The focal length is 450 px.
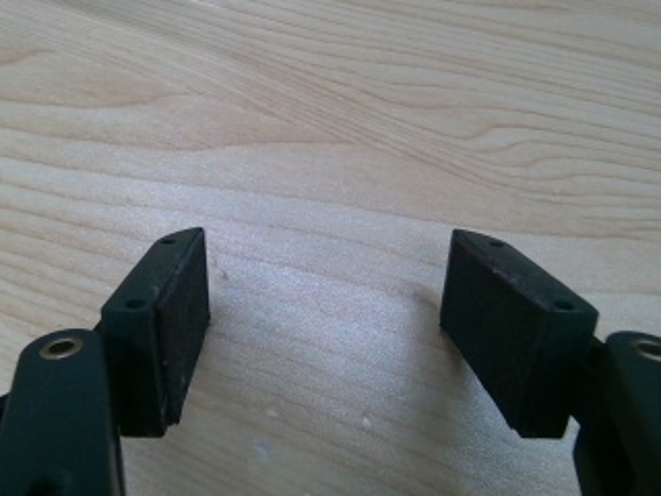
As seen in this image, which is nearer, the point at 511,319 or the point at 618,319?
the point at 511,319

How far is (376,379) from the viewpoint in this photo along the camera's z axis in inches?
4.07

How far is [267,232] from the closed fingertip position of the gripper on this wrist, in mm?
20

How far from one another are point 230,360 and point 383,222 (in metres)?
0.054

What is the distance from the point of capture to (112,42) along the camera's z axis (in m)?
0.151

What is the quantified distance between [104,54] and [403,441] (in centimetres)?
15.1

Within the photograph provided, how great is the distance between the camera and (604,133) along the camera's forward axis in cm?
14.6

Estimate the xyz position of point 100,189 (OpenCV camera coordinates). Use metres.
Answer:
(-0.065, -0.017, 0.121)

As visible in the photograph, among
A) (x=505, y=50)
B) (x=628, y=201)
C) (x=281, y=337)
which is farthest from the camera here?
(x=505, y=50)

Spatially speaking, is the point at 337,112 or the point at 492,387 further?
the point at 337,112

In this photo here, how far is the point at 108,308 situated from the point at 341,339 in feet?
0.190

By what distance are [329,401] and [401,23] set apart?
0.136 metres

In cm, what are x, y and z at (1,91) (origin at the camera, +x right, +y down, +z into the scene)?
(-10.7, -5.1, 13.6)

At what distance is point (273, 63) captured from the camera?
151 mm

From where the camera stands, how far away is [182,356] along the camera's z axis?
75 millimetres

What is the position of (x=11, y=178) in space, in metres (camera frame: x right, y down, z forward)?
(-0.092, -0.020, 0.121)

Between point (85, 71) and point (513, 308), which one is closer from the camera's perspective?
point (513, 308)

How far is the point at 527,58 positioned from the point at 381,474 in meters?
0.142

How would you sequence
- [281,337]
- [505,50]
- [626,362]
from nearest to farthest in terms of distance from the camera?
[626,362] → [281,337] → [505,50]

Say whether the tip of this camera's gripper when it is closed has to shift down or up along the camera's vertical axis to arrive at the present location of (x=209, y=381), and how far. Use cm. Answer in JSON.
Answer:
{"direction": "down", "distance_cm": 2.4}

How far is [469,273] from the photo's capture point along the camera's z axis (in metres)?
0.088

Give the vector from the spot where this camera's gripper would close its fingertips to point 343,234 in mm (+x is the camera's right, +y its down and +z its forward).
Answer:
(5, -10, 8)

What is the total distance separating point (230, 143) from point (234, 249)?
0.119 feet

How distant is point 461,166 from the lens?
0.135 metres

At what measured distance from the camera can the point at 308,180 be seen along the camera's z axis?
0.128 m

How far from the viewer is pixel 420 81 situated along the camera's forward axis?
0.497 ft

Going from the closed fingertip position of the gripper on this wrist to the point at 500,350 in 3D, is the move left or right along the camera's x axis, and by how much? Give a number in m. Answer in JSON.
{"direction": "right", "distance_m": 0.030}
